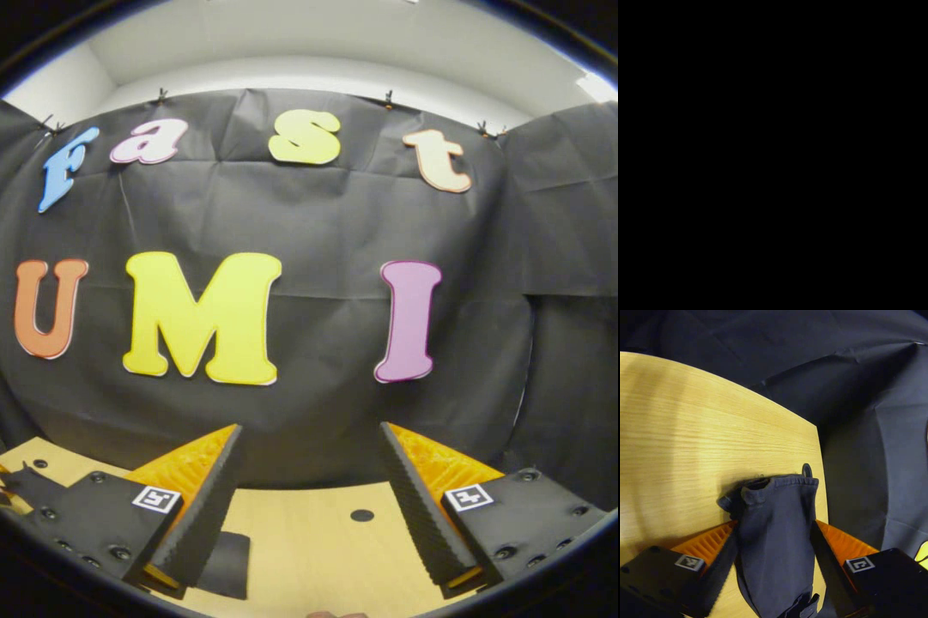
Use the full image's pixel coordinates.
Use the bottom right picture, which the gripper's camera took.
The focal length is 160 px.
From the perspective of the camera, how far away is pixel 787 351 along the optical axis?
1.295 ft

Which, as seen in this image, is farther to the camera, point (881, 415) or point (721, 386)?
point (881, 415)

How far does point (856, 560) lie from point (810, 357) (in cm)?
59.6

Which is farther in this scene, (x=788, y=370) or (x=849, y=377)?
(x=788, y=370)

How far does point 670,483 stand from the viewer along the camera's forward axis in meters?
0.12

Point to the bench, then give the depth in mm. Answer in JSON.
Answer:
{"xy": [666, 445], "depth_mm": 118}

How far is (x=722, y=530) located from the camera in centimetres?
11.7

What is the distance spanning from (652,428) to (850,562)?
0.615 ft

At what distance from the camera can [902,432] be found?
0.30 m

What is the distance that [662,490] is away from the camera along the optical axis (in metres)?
0.11

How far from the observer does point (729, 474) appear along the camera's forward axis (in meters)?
0.17

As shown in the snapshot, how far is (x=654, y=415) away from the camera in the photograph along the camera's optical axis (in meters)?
0.11

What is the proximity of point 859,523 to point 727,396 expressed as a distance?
1.638 feet

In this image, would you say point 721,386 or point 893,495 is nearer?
point 721,386

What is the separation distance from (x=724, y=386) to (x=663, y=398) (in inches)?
3.50

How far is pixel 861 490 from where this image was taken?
38.7 cm

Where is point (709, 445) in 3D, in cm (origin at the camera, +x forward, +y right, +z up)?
(15.8, -7.0, 2.2)

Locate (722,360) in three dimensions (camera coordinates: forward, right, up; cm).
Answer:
(42.6, -19.6, 42.8)
